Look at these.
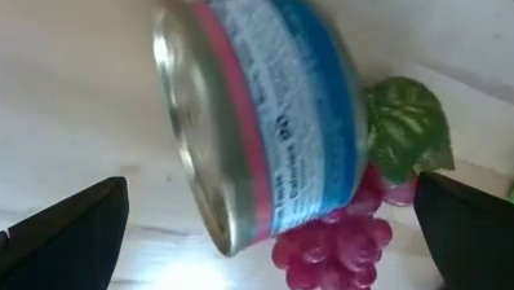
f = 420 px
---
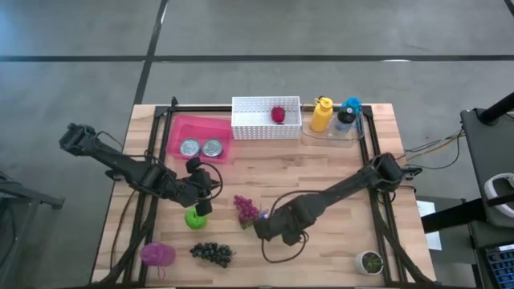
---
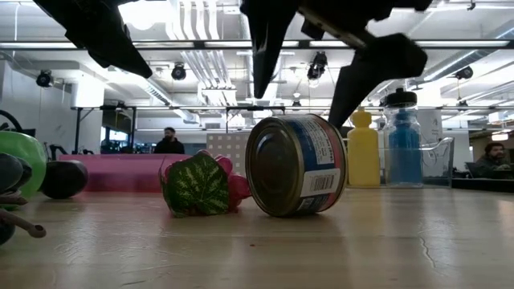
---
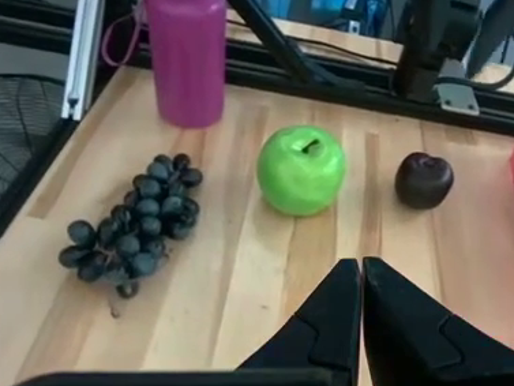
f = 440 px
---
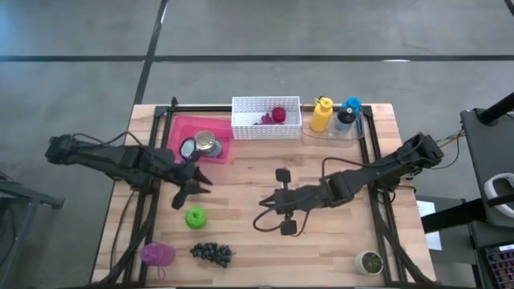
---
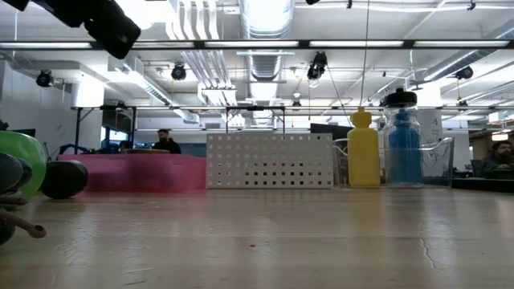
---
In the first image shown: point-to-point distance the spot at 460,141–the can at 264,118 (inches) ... 7.9
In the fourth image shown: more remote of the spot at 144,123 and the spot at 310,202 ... spot at 144,123
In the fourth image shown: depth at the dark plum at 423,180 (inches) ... 16.1
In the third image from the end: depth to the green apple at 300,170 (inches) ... 14.9
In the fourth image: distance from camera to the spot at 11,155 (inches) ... 40.1
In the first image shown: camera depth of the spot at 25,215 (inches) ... 7.6
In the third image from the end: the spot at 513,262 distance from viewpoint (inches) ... 15.7
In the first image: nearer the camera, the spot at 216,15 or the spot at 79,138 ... spot at 216,15
